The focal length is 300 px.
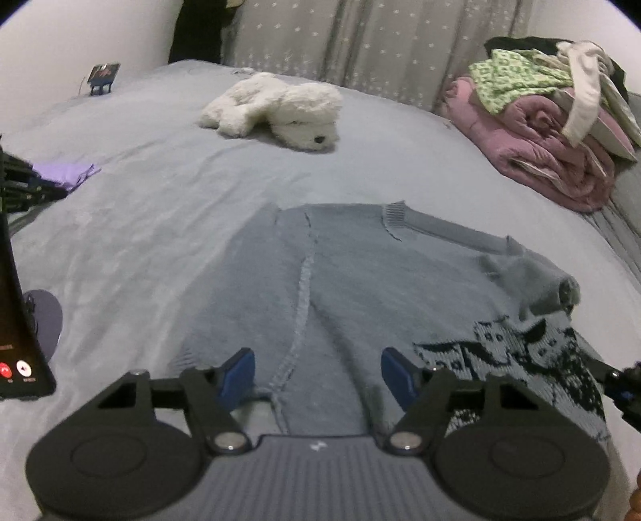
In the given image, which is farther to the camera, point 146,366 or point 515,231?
point 515,231

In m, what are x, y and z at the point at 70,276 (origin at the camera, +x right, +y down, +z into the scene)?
(-0.211, -0.004, 0.189)

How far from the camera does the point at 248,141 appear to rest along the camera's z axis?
43.9cm

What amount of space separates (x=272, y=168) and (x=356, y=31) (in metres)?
1.988

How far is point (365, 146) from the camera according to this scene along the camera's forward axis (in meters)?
0.534

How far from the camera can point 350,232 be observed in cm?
30.5

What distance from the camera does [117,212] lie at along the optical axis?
0.257 m

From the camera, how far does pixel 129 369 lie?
155mm

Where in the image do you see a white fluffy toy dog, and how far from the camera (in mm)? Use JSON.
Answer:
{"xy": [281, 110], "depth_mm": 415}

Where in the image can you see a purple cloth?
[70, 174]

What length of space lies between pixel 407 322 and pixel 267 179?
24.3cm

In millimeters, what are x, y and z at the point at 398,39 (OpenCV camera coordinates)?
(560, -1693, 1532)

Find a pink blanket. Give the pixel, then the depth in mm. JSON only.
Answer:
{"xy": [541, 144], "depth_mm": 629}

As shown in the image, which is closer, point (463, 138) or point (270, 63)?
point (463, 138)

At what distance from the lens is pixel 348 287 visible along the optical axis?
0.810ft

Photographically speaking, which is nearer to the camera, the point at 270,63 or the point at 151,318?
the point at 151,318

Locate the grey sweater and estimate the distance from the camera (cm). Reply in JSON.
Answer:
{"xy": [341, 280], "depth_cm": 25.1}

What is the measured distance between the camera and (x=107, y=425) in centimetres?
5.3

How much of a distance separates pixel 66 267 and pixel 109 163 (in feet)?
0.727

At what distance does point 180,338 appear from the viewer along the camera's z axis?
182 millimetres

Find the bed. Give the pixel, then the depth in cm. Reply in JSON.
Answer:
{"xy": [160, 200], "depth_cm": 28.3}

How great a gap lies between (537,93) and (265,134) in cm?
81.0

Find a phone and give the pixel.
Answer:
(18, 320)
